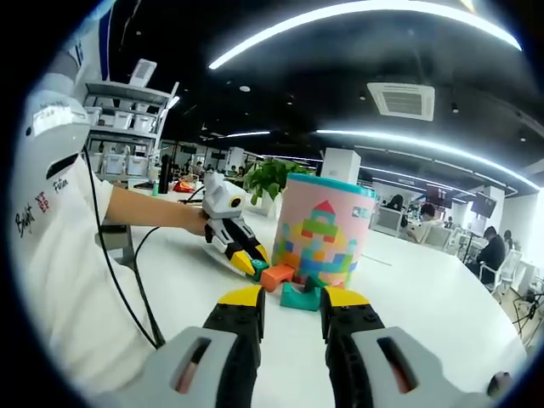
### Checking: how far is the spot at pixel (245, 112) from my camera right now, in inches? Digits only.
165

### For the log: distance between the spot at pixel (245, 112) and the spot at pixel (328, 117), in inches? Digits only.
86

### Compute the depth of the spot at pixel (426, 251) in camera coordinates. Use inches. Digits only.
29

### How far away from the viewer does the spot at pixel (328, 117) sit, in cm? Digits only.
361

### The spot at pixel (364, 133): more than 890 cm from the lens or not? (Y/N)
N

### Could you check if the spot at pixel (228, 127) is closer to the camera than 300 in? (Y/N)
Y

